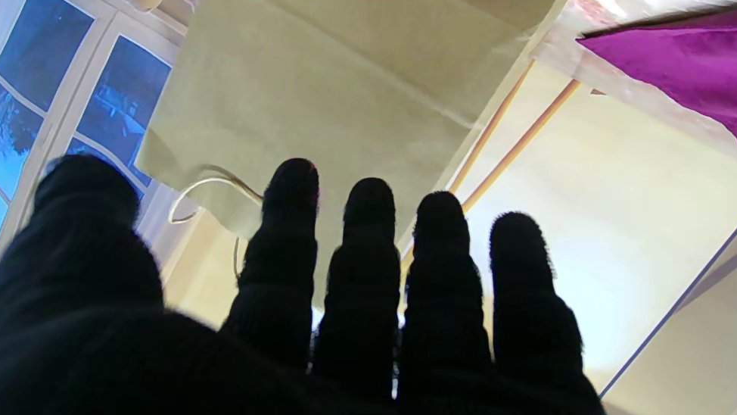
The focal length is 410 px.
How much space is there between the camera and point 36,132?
83.5 centimetres

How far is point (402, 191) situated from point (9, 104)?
104.4 cm

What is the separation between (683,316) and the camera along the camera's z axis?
57.4 centimetres

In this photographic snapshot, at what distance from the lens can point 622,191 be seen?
1.954 feet

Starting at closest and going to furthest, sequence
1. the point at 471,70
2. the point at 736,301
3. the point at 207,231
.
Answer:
the point at 471,70 → the point at 736,301 → the point at 207,231

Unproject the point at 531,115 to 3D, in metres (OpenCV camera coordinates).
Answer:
(0.239, -0.137, 0.624)

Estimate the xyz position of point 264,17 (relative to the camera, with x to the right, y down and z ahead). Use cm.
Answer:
(-6.9, -12.5, 26.1)

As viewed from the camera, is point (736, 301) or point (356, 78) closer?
point (356, 78)

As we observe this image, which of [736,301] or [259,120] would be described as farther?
[736,301]

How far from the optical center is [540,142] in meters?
0.621

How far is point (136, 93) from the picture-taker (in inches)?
30.86

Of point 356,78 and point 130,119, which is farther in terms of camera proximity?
point 130,119

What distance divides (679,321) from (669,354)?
4.6cm

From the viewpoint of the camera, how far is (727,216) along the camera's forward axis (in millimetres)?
557

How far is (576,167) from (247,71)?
509 millimetres

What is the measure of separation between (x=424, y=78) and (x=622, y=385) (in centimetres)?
57.3

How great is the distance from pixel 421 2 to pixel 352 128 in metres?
0.081

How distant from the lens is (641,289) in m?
0.598

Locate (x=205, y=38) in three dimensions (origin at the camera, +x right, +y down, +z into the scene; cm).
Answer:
(-11.6, -12.0, 27.9)

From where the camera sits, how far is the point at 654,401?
587mm

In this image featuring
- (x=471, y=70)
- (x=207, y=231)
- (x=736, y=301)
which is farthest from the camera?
(x=207, y=231)

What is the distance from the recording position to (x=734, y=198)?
553mm

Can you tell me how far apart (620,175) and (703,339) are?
23.1cm
